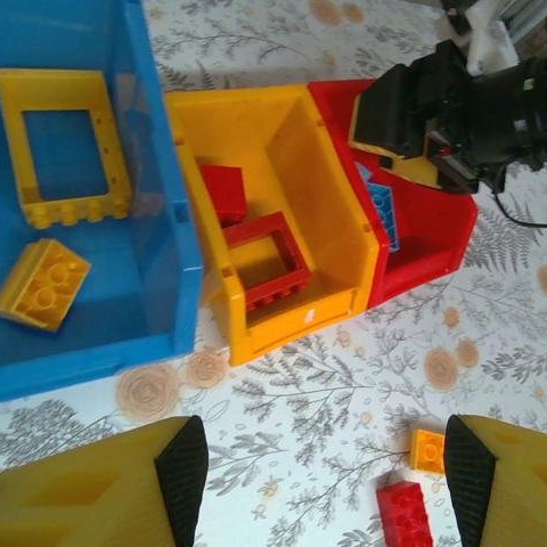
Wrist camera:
Q1. In a horizontally flipped print of this photo, which half, left or right, should you tell a friend to check for the part of the blue bin at pixel x=132, y=316?
A1. Right.

Q2. If you covered the right half of this photo with your hand, would most of the blue bin at pixel x=132, y=316 still be visible?
A2. Yes.

